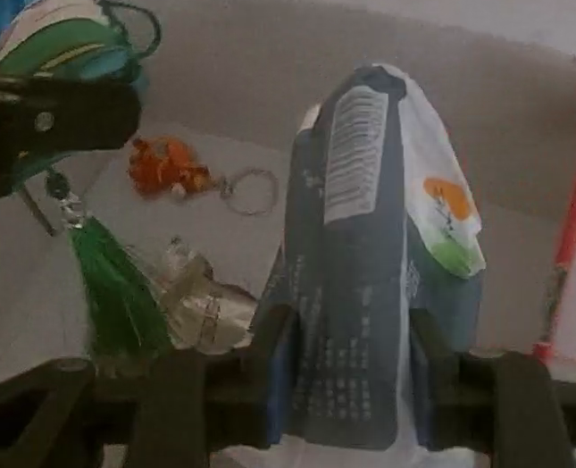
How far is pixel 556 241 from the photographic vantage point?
1.039 feet

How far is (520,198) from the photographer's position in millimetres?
320

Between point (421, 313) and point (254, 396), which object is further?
point (421, 313)

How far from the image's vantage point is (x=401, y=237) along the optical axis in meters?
0.13

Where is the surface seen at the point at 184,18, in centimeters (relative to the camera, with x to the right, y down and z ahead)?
(-5.5, -11.0, 32.9)

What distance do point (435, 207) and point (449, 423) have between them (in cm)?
5.3

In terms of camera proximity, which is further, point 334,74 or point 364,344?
point 334,74

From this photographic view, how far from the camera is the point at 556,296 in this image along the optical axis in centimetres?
20.2

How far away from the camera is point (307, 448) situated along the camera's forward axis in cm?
12.4

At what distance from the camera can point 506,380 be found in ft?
0.29

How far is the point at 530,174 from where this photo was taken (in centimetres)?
30.4

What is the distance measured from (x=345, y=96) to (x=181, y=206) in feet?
0.79

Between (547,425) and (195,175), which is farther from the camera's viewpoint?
(195,175)

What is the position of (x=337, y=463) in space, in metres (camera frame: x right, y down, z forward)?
(0.009, 0.045, 0.124)

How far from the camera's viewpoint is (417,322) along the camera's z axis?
12.2cm

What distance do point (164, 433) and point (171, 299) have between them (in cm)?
22.7

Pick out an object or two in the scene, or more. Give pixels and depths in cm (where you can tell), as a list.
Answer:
- orange keychain [166, 171]: 37.4 cm
- box [508, 93]: 27.0 cm
- green tassel [117, 281]
- clear crinkled wrapper [196, 294]

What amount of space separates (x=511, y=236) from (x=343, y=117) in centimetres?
20.8
